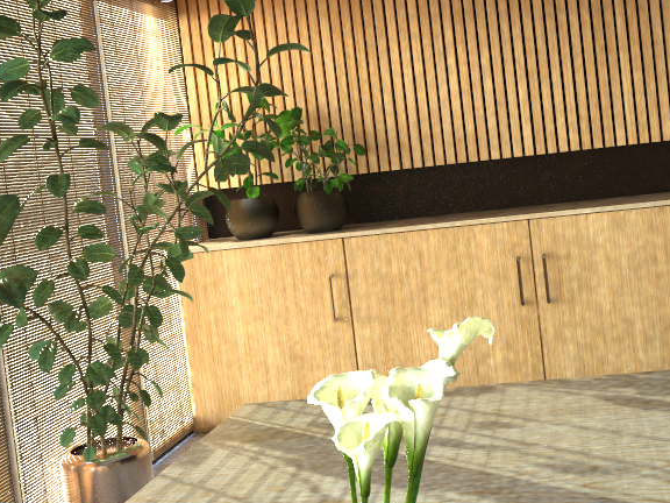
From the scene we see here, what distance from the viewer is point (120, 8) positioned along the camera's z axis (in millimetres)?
6655

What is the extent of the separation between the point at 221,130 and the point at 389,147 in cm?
123

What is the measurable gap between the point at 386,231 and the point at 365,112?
3.41ft

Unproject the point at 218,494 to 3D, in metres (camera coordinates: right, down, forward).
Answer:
(-0.29, 0.62, 2.70)

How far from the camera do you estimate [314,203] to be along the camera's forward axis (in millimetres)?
7034

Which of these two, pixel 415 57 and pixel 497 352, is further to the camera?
pixel 415 57

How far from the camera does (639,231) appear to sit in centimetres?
645

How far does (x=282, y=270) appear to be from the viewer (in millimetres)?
6998

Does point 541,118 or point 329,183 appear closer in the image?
point 541,118

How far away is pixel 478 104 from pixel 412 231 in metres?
1.11

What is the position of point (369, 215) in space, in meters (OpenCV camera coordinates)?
(0.26, -0.26, 7.65)

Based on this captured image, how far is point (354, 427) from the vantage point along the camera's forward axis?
1.56m

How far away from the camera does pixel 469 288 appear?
6731 mm

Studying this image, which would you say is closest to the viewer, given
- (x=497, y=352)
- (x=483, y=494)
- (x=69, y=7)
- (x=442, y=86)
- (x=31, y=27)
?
(x=483, y=494)

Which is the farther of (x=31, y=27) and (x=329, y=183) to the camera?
(x=329, y=183)

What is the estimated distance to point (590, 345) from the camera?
660cm

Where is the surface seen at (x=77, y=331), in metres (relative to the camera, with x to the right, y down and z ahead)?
(-1.26, 0.39, 5.24)

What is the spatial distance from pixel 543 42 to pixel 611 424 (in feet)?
15.4

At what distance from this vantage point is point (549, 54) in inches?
277

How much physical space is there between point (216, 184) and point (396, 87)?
1.50 metres

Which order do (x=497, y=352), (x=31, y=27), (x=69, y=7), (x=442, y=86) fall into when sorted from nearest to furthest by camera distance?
(x=31, y=27) < (x=69, y=7) < (x=497, y=352) < (x=442, y=86)

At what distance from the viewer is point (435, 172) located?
7504 mm

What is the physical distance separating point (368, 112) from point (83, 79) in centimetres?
212
